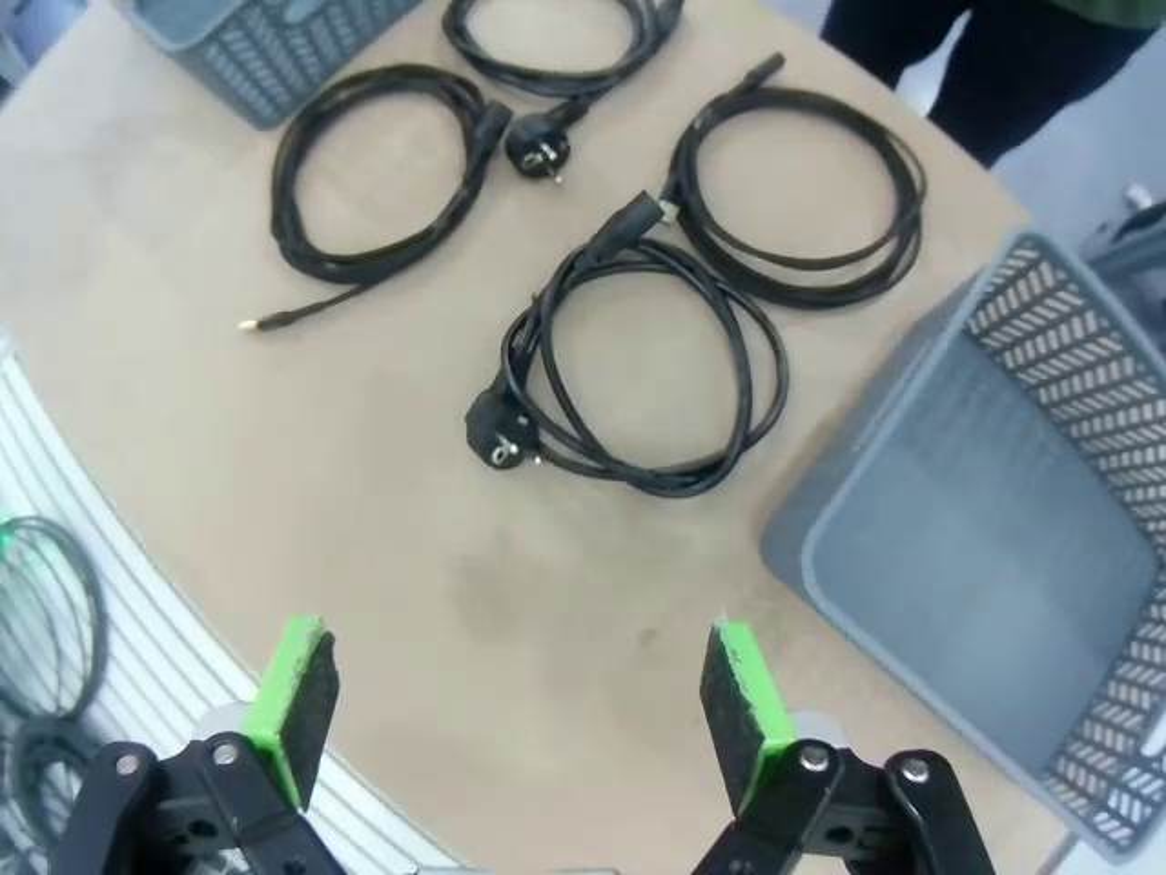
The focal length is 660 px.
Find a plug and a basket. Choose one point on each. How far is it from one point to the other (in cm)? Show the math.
Plug: pixel (500, 429), depth ≈ 35.2 cm
Basket: pixel (973, 527), depth ≈ 36.8 cm
Gap in the image plane ≈ 29.8 cm
Depth gap = 36.8 - 35.2 = 1.6 cm
Total distance = sqrt(gap in the image plane^2 + depth gap^2) = sqrt(29.8^2 + 1.6^2) = 29.8 cm
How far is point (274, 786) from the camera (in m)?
0.081
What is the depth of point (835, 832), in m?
0.085
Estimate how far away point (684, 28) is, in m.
0.411
